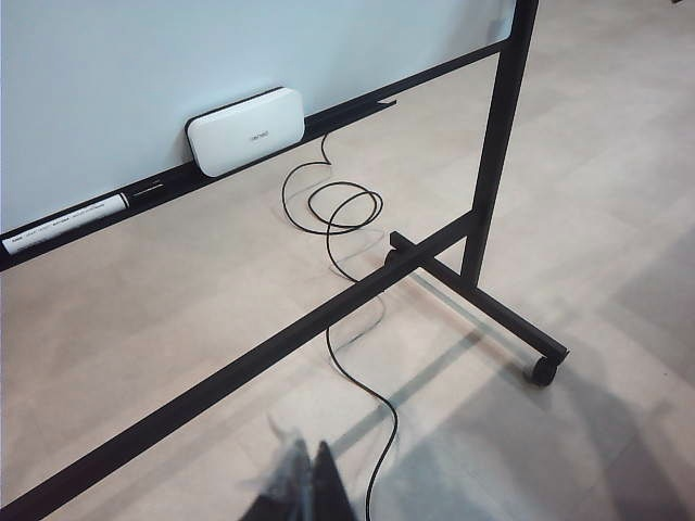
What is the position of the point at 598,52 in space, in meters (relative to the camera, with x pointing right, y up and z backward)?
(1.180, 1.022, -2.416)

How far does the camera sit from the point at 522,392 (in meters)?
1.082

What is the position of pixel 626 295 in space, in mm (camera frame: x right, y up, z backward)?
(691, -87, -1273)

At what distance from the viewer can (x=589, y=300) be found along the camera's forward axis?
4.149 ft

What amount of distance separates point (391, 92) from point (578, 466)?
2.598 ft

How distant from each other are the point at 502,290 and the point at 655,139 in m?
1.026

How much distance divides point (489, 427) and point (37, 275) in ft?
4.184

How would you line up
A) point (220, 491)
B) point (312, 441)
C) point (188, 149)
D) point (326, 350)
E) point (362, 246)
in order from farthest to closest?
point (362, 246) > point (326, 350) > point (312, 441) > point (220, 491) > point (188, 149)

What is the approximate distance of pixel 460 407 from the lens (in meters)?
1.061

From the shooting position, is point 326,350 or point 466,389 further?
point 326,350

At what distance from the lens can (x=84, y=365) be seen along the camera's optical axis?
117.4 cm

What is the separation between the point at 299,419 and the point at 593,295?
80.6 cm

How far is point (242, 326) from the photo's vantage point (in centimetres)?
124.5

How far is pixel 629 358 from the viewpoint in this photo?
113.4cm

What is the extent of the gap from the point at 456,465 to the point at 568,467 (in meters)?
0.214

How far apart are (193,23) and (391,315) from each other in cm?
91.0

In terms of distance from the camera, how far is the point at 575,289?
1.294 metres

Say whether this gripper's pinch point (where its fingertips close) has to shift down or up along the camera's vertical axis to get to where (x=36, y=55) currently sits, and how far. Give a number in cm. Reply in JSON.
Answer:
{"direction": "up", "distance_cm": 19.8}

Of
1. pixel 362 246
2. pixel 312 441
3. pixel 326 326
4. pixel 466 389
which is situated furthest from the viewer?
pixel 362 246

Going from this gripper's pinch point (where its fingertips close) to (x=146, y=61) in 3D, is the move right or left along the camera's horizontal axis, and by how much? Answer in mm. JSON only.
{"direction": "left", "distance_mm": 177}

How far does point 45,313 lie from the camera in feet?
4.258

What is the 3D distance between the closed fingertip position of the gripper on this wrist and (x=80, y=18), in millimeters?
426

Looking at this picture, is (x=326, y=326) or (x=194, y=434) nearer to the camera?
(x=326, y=326)

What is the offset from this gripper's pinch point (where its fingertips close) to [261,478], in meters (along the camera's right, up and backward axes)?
(-0.178, -0.385, -0.873)

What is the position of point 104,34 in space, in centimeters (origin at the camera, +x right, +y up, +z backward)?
(-20.6, 18.6, -40.4)

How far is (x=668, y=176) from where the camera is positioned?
164.8 centimetres
